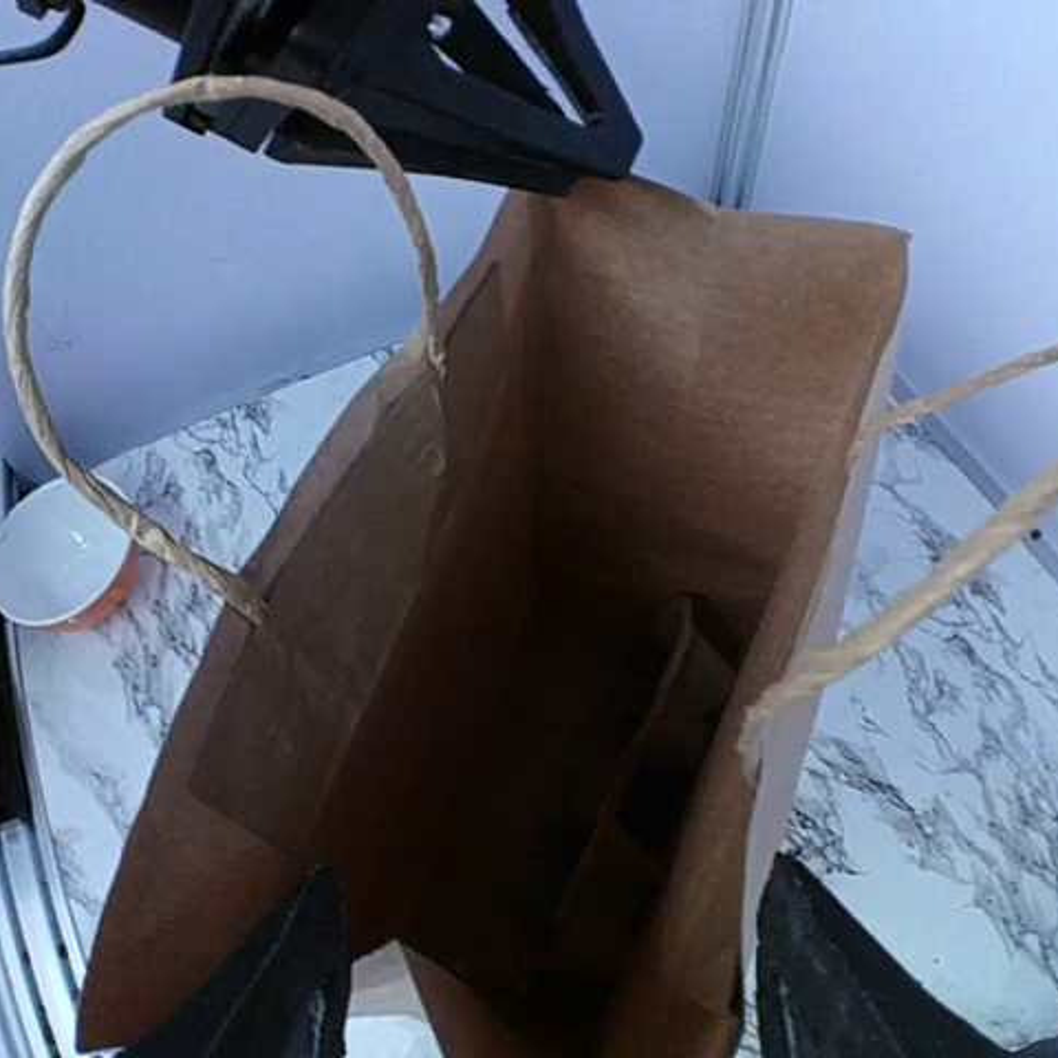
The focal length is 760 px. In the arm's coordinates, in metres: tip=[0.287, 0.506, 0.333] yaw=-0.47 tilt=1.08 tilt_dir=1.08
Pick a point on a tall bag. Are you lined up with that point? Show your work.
Tall bag: pixel (545, 673)
Spot straight below the gripper: (531, 974)
Offset right in the image ≈ 0.009 m
Offset up in the image ≈ 0.157 m
Image right, in the arm's axes = (cos(yaw), sin(yaw)) = (cos(-0.47), sin(-0.47)) = (0.892, -0.453)
Image up, in the arm's axes = (-sin(yaw), cos(yaw)) = (0.453, 0.892)
Move = offset right × image right + offset up × image up = 0.009 × (0.892, -0.453) + 0.157 × (0.453, 0.892) = (0.079, 0.136) m
Goal = tip + move = (0.287, 0.506) + (0.079, 0.136) = (0.366, 0.642) m
Length of the move = √(0.079² + 0.136²) = 0.157 m
Lined up (within 0.02 m)? 0.157 ≥ 0.02, so no
